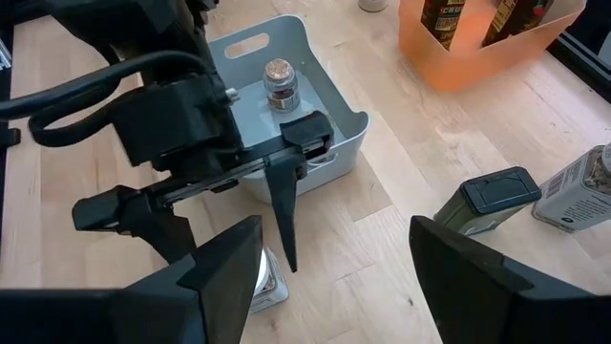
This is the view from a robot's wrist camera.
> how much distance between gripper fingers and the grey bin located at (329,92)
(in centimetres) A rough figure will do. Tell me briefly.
28 cm in a straight line.
